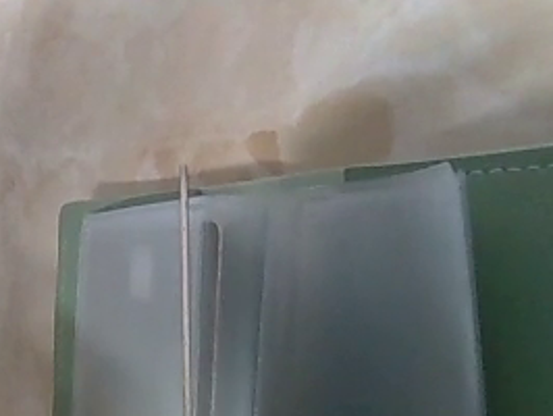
**Question:** What distance separates the surface at [429, 242] from the camera? [cm] Just the number.
**Answer:** 10.8

**Question:** Please tell me whether the surface at [46, 321] or the surface at [423, 254] is farther from the camera.
**Answer:** surface at [46, 321]

**Question:** Give me the depth of the surface at [396, 414]. [cm] Just the number.
**Answer:** 10.9

**Question:** Along the viewing direction, how far away is the surface at [61, 321]? [cm] Just the number.
**Answer:** 20.6

**Question:** Compare the depth of the surface at [339, 100] and the surface at [177, 109]; which is closer to the camera?
**Answer:** surface at [339, 100]

**Question:** Please compute the straight-line distance between the surface at [396, 414] and the surface at [61, 321]. [cm] Just the number.
**Answer:** 12.1

